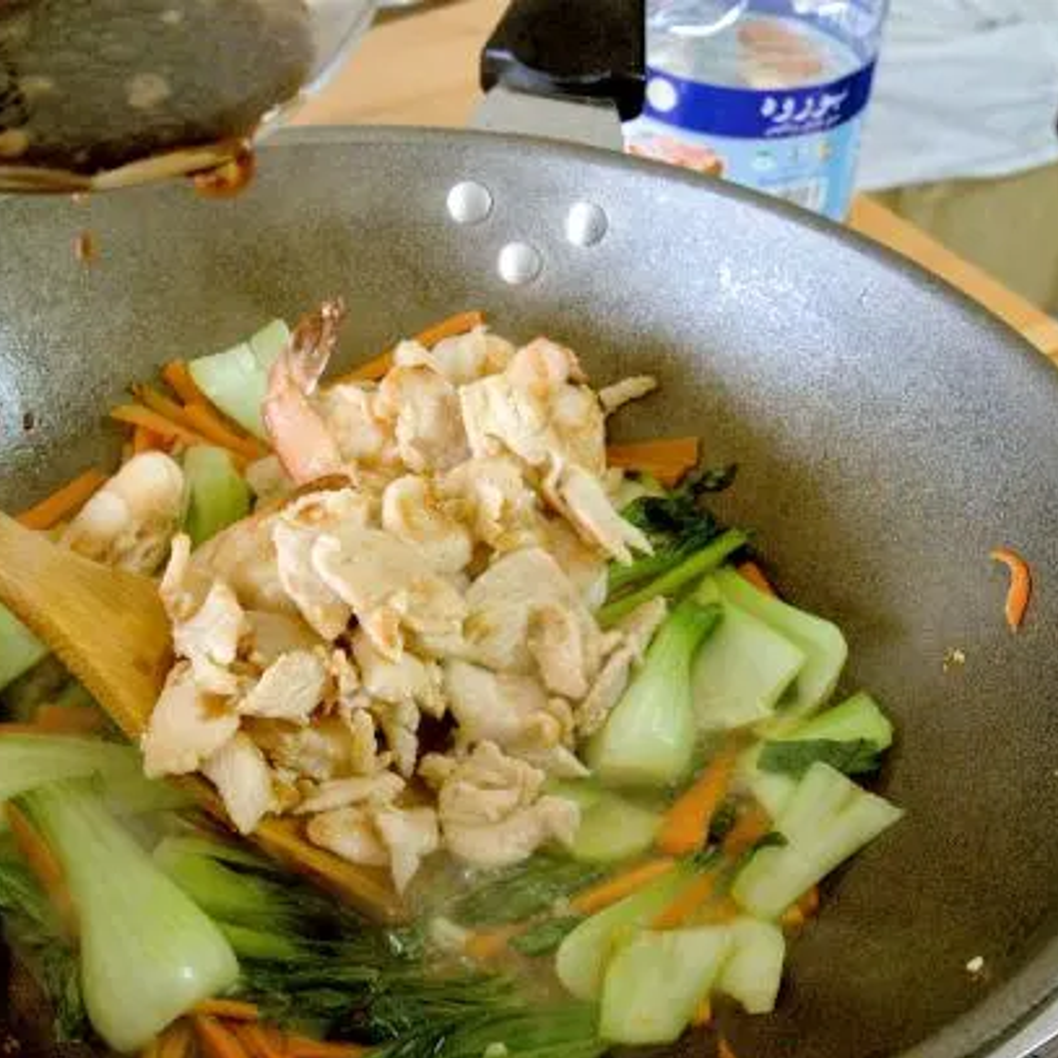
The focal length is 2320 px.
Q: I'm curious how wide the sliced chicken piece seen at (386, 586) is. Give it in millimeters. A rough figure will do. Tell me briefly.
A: Approximately 21 mm.
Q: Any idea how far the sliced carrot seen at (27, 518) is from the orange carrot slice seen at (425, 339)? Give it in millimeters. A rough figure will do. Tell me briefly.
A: About 113 mm, straight-line.
